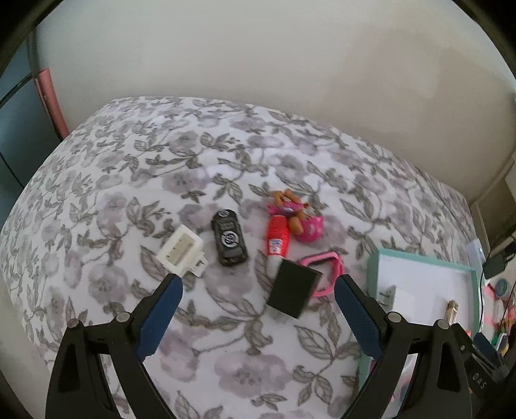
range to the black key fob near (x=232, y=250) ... 20.7 centimeters
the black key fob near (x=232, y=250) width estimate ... 3.2 centimeters
